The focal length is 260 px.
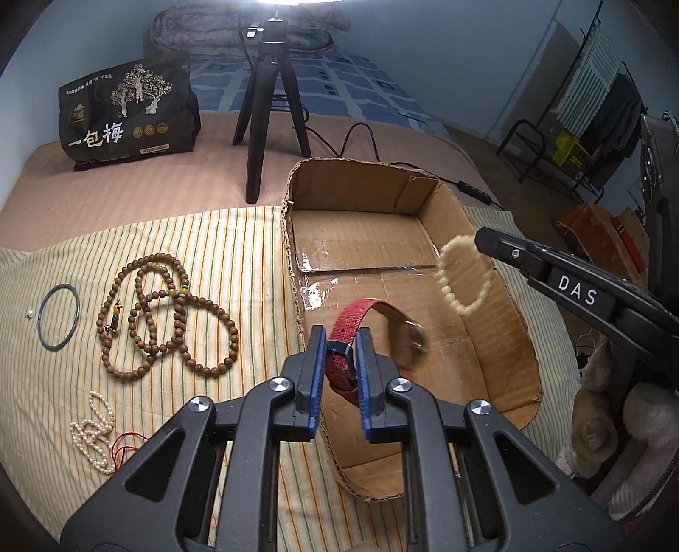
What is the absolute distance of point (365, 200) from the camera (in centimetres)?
27.6

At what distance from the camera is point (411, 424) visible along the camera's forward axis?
0.061m

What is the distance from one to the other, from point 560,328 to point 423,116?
0.624 m

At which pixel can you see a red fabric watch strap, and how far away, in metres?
(354, 314), 0.129 metres

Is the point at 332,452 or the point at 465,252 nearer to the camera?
the point at 332,452

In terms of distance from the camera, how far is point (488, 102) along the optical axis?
1399mm

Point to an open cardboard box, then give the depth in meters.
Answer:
(488, 340), 0.208 meters

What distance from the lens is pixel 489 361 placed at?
7.97 inches

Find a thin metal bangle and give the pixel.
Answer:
[58,316]

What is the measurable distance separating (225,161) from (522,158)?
94.93 inches

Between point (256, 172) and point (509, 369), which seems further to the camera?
point (256, 172)

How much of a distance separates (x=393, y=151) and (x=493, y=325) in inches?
12.80

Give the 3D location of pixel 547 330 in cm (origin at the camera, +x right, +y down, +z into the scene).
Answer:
(28.4, 8.6, 26.9)

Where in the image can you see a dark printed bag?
[127, 111]

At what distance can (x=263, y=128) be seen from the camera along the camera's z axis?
0.236 metres

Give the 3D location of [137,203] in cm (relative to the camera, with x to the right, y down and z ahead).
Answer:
(-23.5, -7.5, 22.9)

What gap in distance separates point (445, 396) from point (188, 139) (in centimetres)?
42.0

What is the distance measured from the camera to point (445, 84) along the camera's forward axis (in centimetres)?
131.6

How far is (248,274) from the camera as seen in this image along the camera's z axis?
0.216m

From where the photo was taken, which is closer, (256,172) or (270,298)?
(270,298)

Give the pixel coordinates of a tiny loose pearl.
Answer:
(30, 314)

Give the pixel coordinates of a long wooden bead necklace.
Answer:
[170,323]

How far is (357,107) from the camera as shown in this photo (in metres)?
0.528
